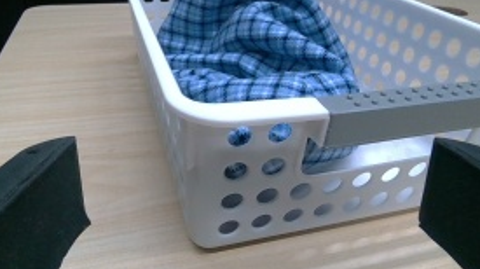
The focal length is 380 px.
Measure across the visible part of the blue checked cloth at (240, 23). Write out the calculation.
Physical size ≈ 10.6 cm
Edges: (161, 29), (324, 18)
Size in the image = √((324 - 161)² + (29 - 18)²) = 163 px
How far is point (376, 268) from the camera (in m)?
0.16
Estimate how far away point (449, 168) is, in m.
0.09
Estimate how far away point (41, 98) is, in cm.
26.9
